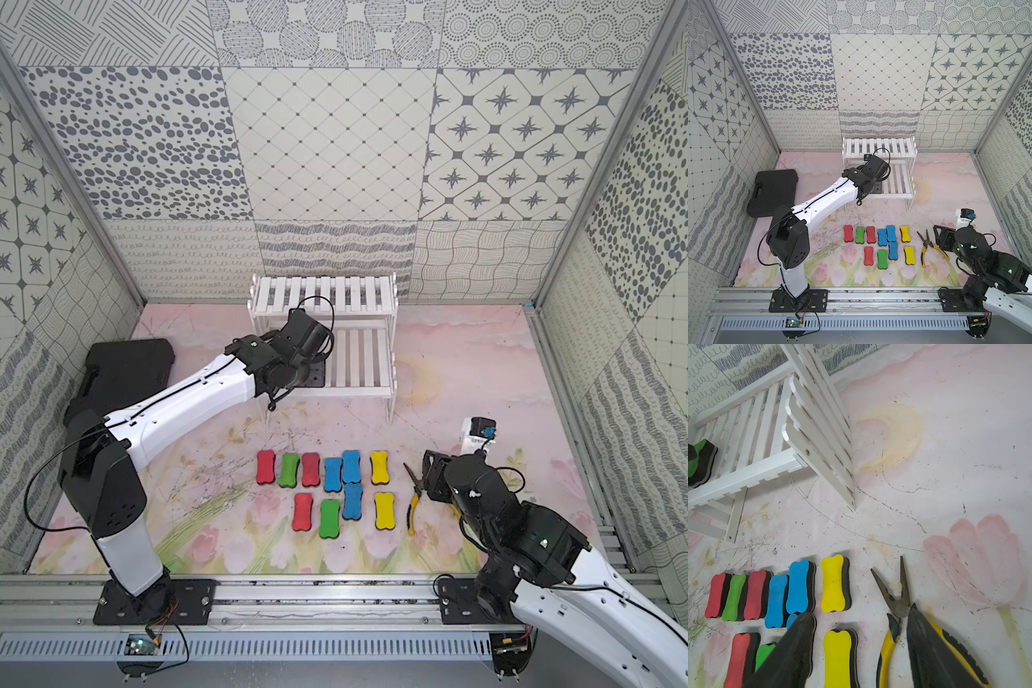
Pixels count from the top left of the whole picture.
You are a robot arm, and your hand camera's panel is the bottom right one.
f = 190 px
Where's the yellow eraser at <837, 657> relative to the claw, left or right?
Left
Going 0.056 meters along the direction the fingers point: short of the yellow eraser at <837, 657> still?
Yes
